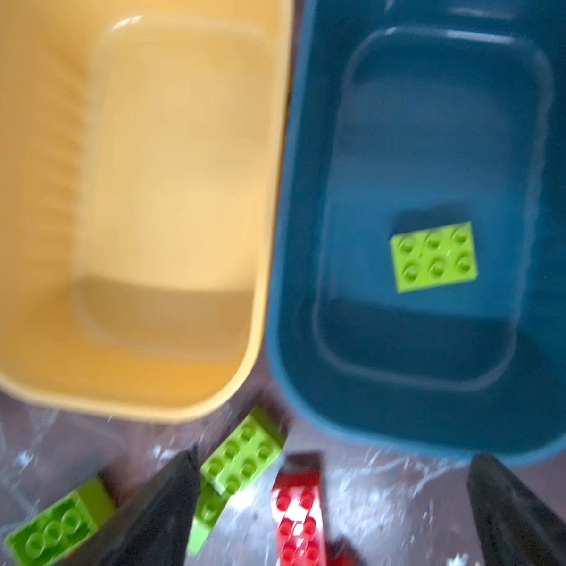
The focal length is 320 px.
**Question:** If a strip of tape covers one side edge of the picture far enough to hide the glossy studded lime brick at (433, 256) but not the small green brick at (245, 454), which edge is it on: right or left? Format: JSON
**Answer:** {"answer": "right"}

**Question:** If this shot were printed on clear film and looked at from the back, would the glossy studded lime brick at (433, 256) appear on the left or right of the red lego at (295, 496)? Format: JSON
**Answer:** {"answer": "left"}

